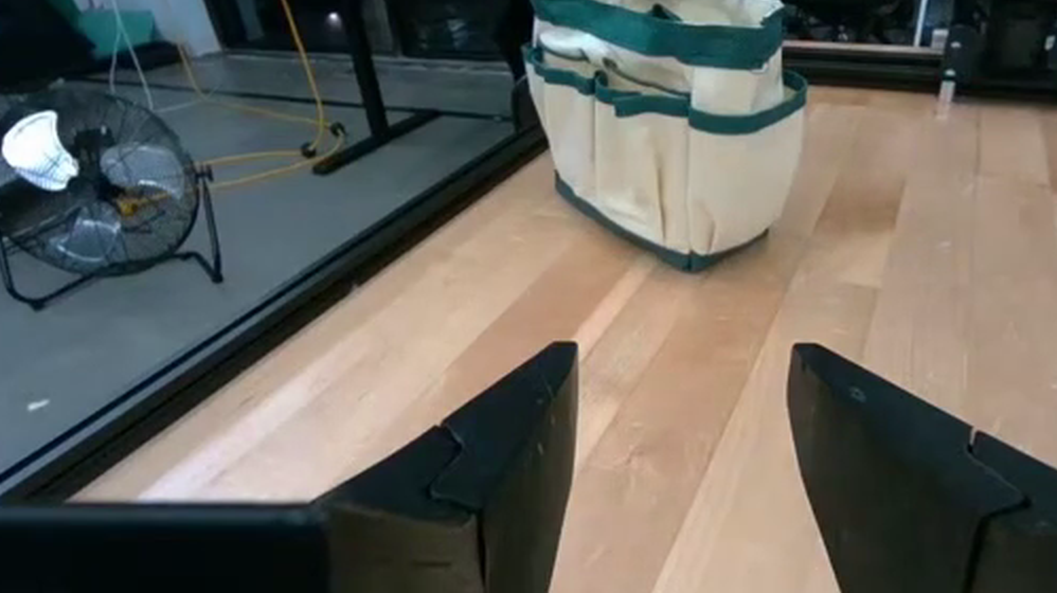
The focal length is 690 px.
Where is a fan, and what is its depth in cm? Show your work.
Position in the image: (96, 193)
Endpoints: (81, 90), (109, 274)
Size in pixels = sqrt((109 - 81)^2 + (274 - 90)^2) = 186 px
True size: about 51.3 cm
Depth = focal length * true size / size in pixels = 690 * 51.3 / 186 = 190.3 cm
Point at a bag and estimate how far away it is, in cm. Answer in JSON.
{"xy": [670, 104], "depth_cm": 35.6}
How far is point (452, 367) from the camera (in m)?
0.330
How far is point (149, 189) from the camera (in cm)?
186.4
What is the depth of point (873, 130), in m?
0.565
